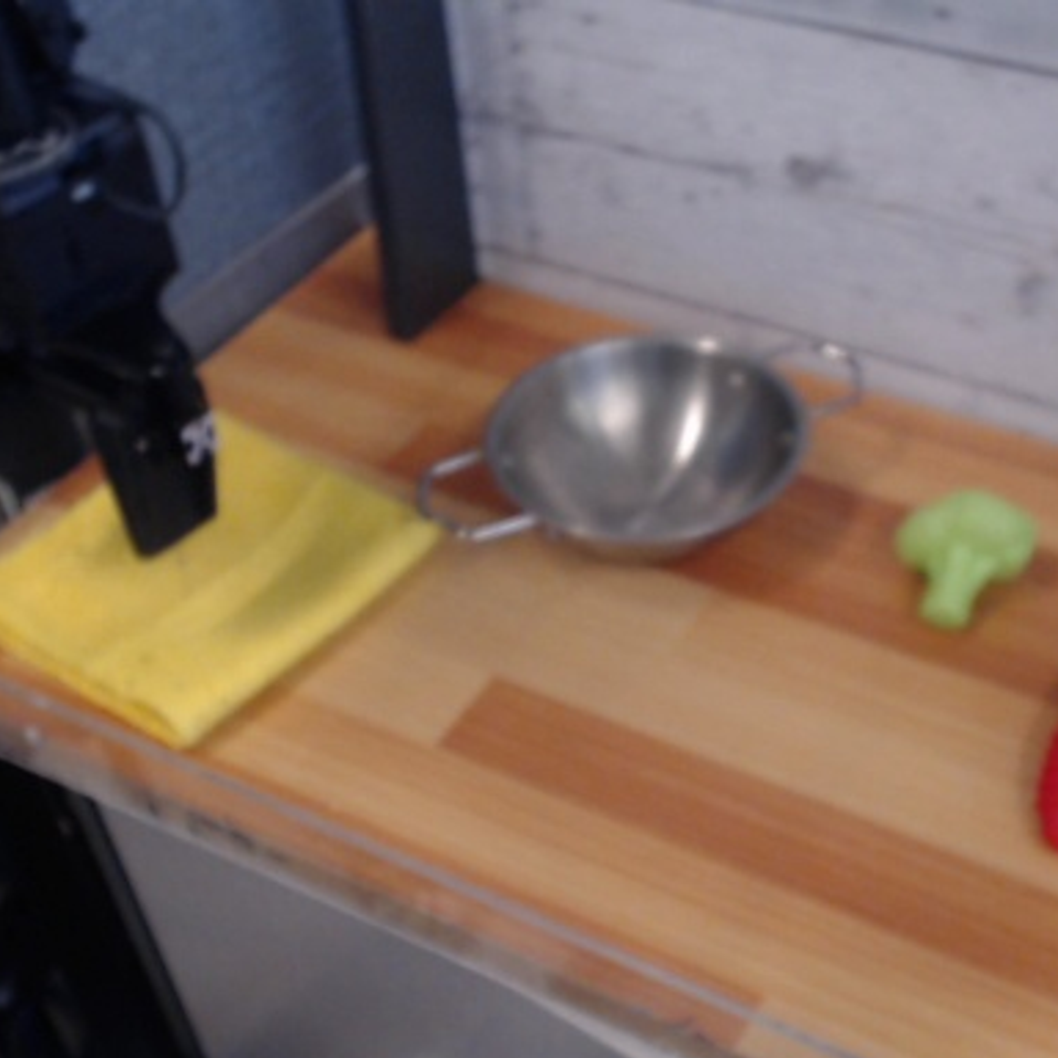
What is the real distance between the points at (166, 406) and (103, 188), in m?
0.057
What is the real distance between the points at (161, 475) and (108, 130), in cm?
8.9
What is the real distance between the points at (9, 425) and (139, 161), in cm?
9.3
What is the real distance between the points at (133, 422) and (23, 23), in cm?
9.6
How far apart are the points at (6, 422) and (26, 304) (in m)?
0.064
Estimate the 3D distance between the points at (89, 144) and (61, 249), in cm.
2.7
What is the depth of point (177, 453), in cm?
44.1
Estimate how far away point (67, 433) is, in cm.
49.4
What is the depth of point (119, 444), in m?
0.429
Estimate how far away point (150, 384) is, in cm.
42.6
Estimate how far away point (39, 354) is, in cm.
45.2
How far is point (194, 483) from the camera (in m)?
0.462
